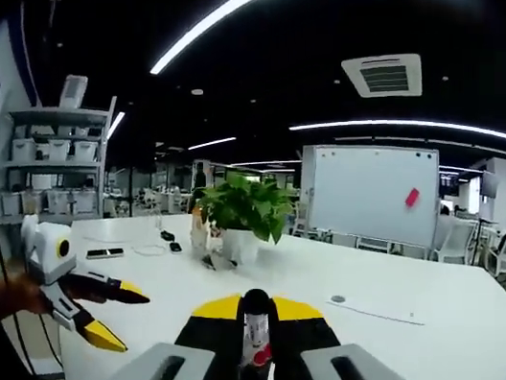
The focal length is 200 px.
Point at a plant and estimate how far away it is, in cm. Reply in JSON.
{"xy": [241, 204], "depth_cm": 70.0}
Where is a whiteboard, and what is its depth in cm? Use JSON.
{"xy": [364, 183], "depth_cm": 119.6}
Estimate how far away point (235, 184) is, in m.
0.72
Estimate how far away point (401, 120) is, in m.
2.85
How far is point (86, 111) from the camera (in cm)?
154.9
